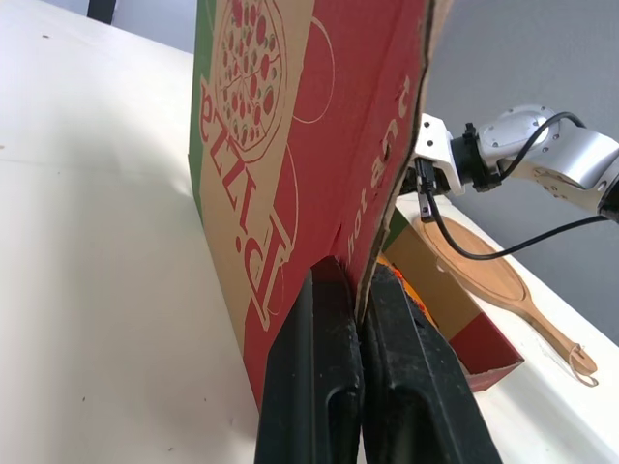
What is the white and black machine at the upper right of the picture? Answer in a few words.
A robot arm
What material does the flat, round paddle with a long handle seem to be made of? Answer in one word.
Wood
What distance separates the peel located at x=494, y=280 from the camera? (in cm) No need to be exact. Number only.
53
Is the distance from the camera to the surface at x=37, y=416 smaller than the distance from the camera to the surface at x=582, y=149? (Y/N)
Y
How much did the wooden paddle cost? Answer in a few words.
Can't tell from the photo
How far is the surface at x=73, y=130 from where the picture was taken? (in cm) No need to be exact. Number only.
32
